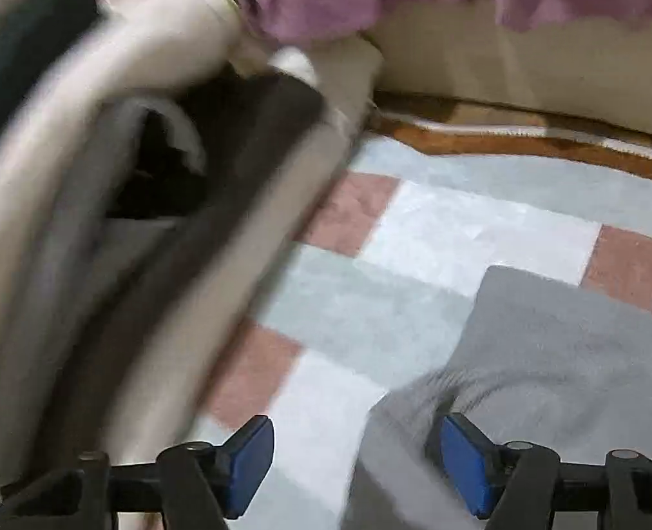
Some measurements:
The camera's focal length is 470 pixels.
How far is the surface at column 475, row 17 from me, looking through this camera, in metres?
Roughly 0.252 m from the viewpoint.
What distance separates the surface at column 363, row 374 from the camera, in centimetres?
Depth: 26.2 cm.
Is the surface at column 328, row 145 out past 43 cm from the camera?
no
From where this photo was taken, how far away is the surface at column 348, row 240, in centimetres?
About 31.9 cm from the camera.
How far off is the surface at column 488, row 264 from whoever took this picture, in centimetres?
About 25.5 cm from the camera.
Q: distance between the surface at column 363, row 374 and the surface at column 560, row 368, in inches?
They're about 4.4 in apart.
